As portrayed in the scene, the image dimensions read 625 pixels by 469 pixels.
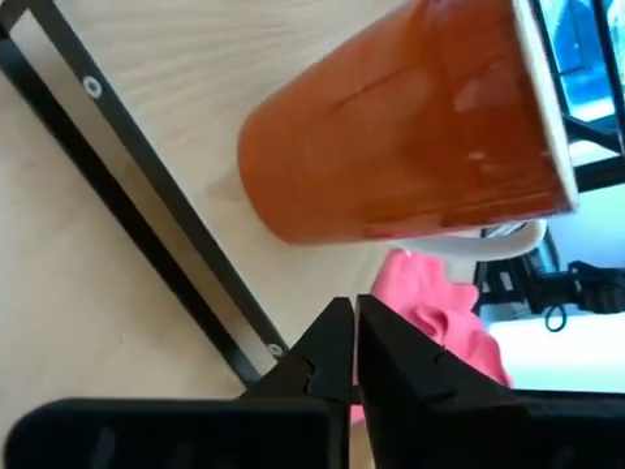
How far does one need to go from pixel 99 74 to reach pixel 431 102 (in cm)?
11.3

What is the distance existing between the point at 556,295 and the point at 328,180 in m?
0.733

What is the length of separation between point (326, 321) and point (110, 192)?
0.460ft

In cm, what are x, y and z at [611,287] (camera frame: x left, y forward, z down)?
(-48.9, 69.1, 8.7)

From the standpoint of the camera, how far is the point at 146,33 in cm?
16.3

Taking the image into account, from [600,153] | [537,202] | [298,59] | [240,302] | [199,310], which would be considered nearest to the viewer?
[537,202]

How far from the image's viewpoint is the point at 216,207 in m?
0.177

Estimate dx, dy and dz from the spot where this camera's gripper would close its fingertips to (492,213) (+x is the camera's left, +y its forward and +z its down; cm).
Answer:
(-5.4, 3.8, -2.8)

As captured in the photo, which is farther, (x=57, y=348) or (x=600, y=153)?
(x=600, y=153)

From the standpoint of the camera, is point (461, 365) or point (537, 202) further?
point (537, 202)

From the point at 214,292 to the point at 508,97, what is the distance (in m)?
0.163

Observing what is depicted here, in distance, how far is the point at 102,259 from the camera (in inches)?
7.03

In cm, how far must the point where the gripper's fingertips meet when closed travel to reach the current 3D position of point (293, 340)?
9.7

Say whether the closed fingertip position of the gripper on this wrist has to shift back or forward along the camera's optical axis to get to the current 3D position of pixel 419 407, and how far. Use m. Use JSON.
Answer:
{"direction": "back", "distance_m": 0.053}

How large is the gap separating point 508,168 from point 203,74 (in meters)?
0.131

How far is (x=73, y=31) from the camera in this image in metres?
0.139

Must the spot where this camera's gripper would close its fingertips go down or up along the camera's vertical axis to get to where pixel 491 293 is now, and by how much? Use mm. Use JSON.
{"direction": "down", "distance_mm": 85}

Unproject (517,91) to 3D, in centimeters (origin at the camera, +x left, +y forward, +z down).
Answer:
(-6.0, 12.3, -4.2)

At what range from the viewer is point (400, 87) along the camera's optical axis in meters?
0.142

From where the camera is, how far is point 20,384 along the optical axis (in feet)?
0.481

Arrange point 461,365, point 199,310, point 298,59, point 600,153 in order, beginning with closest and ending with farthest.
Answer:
point 461,365 < point 199,310 < point 298,59 < point 600,153

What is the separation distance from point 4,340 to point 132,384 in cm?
5.4

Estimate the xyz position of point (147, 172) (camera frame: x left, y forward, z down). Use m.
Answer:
(0.063, 0.161, -0.024)

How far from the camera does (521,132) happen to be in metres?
0.127

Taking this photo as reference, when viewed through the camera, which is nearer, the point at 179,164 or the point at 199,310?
the point at 179,164

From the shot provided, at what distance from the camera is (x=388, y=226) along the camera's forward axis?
0.561 ft

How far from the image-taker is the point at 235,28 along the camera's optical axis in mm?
209
